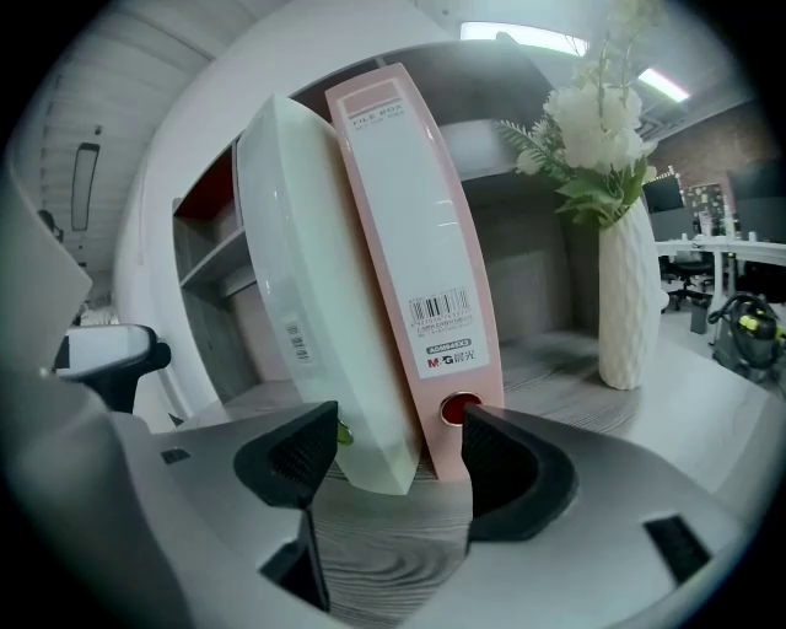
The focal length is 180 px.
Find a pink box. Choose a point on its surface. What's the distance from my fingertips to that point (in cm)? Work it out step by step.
Where the fingertips would meet: pixel (381, 401), depth ≈ 10.7 cm
Pink box: pixel (418, 270), depth ≈ 9.5 cm
Forward = object depth − fingertip depth = 9.5 − 10.7 = -1.2 cm
Right of the fingertips ≈ 2.0 cm
Down from the fingertips ≈ -7.6 cm
Straight-line distance = √(forward² + right² + down²) = √((-1.2)² + 2.0² + (-7.6)²) = 7.9 cm
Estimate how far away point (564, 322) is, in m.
0.304
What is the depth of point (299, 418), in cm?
6.7
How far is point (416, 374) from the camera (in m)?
0.109
